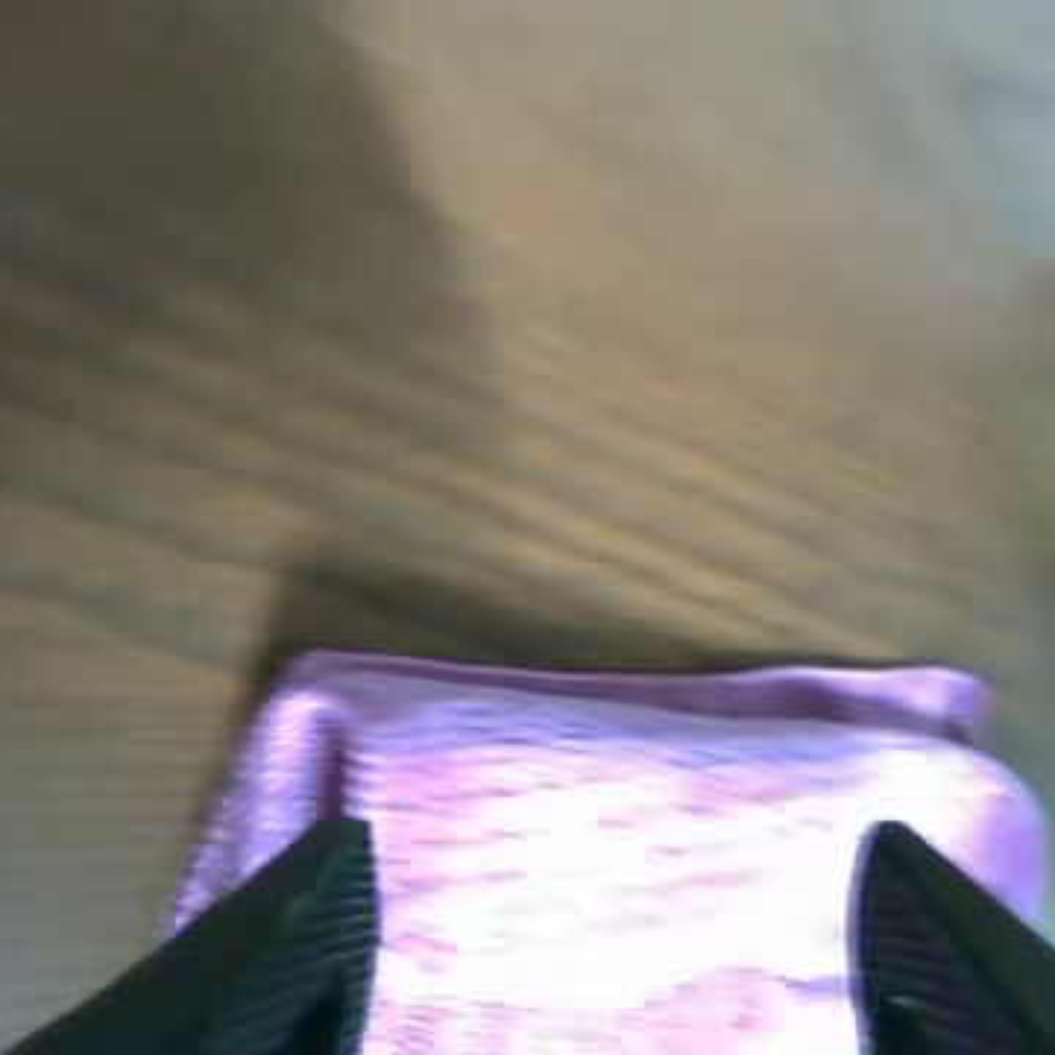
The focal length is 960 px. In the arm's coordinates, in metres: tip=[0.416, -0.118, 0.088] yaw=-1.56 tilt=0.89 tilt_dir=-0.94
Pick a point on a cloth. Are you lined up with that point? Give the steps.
Cloth: pixel (613, 816)
Where the gripper would land if lowered vertically: (257, 746)
Error right in the picture ≈ 0.072 m
Error up in the picture ≈ -0.024 m
Picture right, in the arm's axes = (cos(yaw), sin(yaw)) = (cos(-1.56), sin(-1.56)) = (0.011, -1.000)
Picture up, in the arm's axes = (-sin(yaw), cos(yaw)) = (1.000, 0.011)
Move = error right × picture right + error up × picture up = 0.072 × (0.011, -1.000) + (-0.024) × (1.000, 0.011) = (-0.023, -0.072) m
Goal = tip + move = (0.416, -0.118) + (-0.023, -0.072) = (0.393, -0.190) m
Length of the move = √((-0.023)² + (-0.072)²) = 0.076 m
Lined up (within 0.02 m)? 0.076 ≥ 0.02, so no
